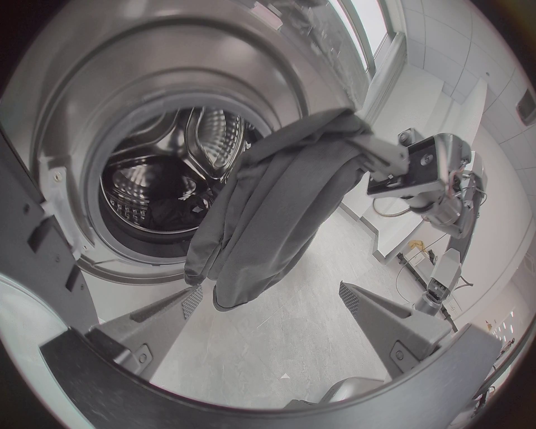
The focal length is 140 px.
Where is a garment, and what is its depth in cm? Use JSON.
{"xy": [285, 185], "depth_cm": 11.2}
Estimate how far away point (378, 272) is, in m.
1.264
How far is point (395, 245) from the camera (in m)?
1.305
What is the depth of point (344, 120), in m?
0.101
